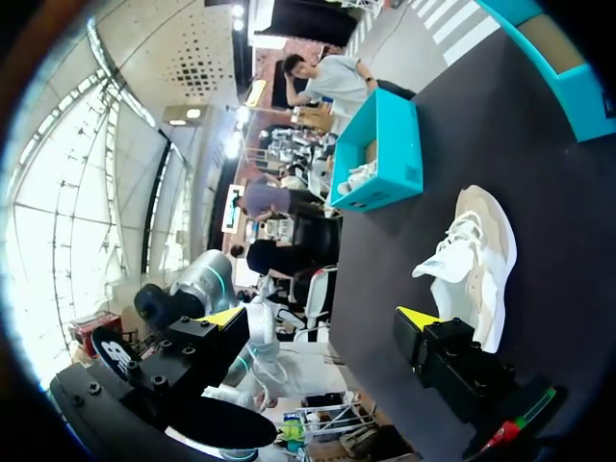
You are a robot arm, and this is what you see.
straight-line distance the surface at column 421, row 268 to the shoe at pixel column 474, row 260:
79 mm
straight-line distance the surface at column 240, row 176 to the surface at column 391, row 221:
6246 mm
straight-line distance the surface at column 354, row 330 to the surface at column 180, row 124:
7353 mm
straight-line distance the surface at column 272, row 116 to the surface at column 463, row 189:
6355 mm
